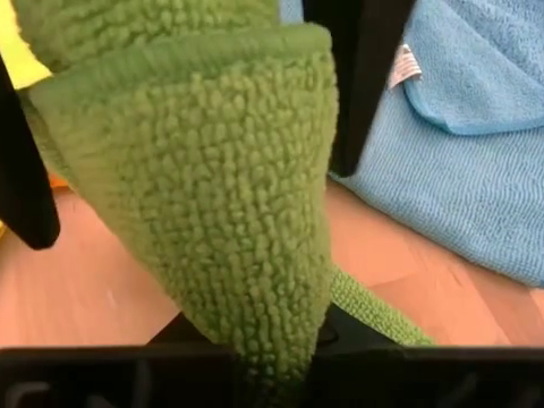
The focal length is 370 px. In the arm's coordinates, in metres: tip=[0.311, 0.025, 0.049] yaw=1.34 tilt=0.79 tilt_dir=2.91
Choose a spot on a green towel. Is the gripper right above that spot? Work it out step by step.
Green towel: pixel (249, 306)
Where the gripper would land: (259, 268)
Offset right in the image ≈ -0.006 m
Offset up in the image ≈ -0.018 m
Image right, in the arm's axes = (cos(yaw), sin(yaw)) = (cos(1.34), sin(1.34)) = (0.229, 0.973)
Image up, in the arm's axes = (-sin(yaw), cos(yaw)) = (-0.973, 0.229)
Move = offset right * image right + offset up * image up = -0.006 * (0.229, 0.973) + (-0.018) * (-0.973, 0.229) = (0.016, -0.010) m
Target = tip + move = (0.311, 0.025) + (0.016, -0.010) = (0.327, 0.015) m
Length of the move = sqrt(0.016^2 + (-0.010)^2) = 0.019 m
Lined up (within 0.02 m)? 0.019 < 0.02, so yes
